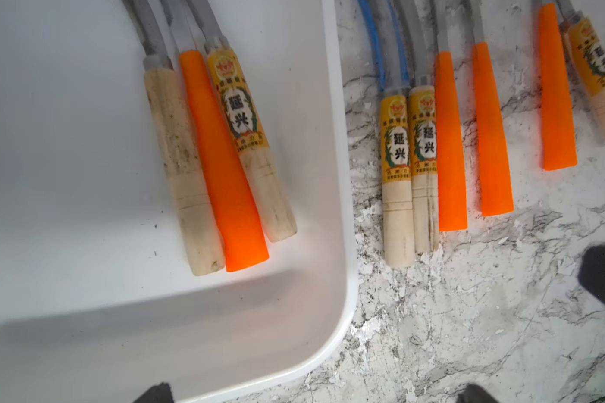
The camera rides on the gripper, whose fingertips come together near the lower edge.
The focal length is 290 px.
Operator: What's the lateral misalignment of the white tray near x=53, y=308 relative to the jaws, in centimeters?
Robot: Left 17.0 centimeters.
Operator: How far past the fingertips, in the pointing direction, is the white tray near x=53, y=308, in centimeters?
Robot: About 8.9 centimeters.
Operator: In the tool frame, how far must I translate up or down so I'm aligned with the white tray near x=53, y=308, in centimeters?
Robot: Down 4.1 centimeters.
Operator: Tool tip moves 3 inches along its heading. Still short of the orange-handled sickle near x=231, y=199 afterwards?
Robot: Yes.
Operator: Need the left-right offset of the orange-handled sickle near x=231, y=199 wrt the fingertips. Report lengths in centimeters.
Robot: Left 5.2 centimeters.
